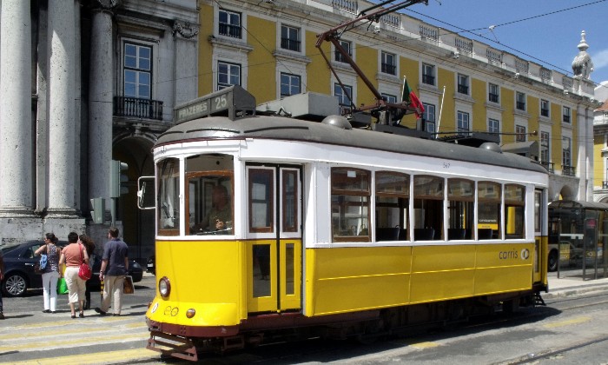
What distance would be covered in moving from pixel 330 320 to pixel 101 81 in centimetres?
1777

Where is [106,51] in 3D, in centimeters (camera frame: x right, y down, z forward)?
(-701, -464, 2380)

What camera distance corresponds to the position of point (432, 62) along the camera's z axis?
36.3 meters

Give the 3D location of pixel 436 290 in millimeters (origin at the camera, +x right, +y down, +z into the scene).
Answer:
(1965, 1604, 9945)

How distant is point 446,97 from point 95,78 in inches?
813

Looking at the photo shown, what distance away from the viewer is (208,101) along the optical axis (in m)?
8.74

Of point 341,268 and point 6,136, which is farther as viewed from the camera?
point 6,136

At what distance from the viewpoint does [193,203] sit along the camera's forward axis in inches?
316

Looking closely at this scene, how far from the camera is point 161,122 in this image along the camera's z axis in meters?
25.5

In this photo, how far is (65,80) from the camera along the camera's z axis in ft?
72.5

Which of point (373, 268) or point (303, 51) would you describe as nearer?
point (373, 268)

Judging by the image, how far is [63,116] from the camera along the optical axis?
870 inches

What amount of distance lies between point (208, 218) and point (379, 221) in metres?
2.46

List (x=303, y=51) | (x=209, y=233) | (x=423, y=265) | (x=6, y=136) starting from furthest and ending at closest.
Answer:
(x=303, y=51), (x=6, y=136), (x=423, y=265), (x=209, y=233)

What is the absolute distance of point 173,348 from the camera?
307 inches

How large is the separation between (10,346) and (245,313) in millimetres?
4019

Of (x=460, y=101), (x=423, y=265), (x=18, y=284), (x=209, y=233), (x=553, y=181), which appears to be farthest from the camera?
(x=553, y=181)

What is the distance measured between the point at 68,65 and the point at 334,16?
13.1m

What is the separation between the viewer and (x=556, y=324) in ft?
38.5

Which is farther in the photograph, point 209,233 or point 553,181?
point 553,181

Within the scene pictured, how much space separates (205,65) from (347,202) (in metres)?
19.3

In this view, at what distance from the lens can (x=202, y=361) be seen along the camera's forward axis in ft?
27.3

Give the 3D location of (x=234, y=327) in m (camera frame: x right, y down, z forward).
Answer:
(-0.79, 1.65, 7.64)
